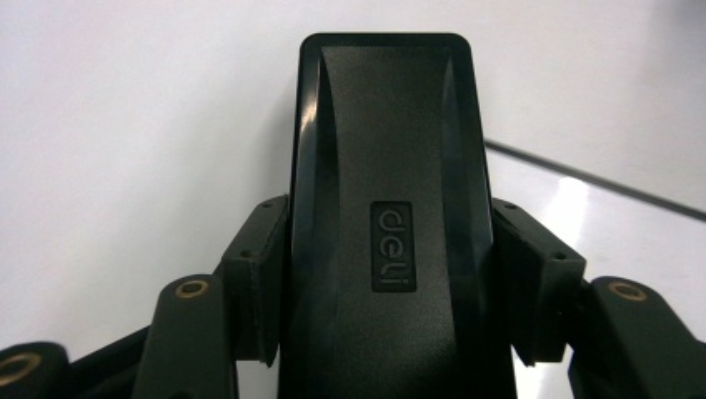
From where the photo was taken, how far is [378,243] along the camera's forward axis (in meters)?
0.08

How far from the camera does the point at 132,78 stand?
0.14 metres

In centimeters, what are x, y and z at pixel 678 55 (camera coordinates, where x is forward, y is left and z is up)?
(14.0, -12.6, 5.6)

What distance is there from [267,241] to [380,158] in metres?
0.03

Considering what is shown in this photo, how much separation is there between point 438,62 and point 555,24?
8.9cm

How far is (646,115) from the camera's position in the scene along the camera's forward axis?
0.13 meters

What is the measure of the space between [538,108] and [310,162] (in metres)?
0.10

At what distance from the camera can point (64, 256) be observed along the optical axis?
121 mm

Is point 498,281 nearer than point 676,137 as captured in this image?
Yes

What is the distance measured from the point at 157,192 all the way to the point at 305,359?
91mm

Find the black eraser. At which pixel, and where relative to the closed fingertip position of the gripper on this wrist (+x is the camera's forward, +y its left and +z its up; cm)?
(387,225), offset (-3.6, 0.2, 0.2)

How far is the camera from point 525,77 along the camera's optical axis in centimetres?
13.8

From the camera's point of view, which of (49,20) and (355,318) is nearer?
(355,318)

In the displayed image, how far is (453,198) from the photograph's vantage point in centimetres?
8.0

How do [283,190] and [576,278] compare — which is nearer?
[576,278]

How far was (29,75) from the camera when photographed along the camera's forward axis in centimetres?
14.6

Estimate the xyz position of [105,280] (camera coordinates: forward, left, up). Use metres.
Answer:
(0.118, 0.081, -0.026)

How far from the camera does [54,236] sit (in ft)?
0.41
